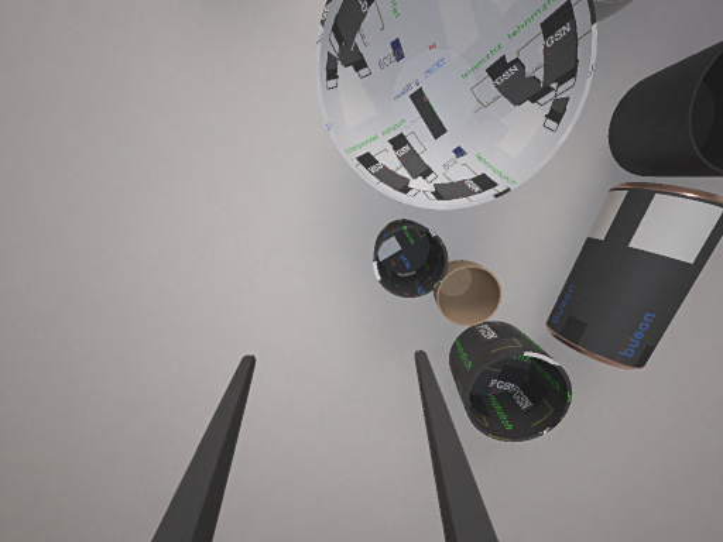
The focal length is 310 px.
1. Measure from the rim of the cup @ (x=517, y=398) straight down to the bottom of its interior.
About 5.2 centimeters.
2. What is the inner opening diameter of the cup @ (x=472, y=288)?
About 4.4 centimeters.
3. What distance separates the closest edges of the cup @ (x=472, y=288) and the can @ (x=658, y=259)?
About 5.3 centimeters.
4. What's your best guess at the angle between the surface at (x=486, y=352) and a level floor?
About 90 degrees.
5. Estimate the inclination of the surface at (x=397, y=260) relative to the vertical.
About 90 degrees.
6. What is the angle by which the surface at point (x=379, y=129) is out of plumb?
About 45 degrees.
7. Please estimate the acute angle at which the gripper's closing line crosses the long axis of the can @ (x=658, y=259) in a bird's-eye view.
About 73 degrees.
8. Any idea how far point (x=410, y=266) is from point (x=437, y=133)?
About 10.5 centimeters.
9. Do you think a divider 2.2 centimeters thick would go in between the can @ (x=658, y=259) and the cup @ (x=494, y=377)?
Nope.
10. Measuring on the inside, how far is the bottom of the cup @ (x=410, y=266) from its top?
About 5.2 centimeters.
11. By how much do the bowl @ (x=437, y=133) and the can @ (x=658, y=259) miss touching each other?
About 6.6 centimeters.
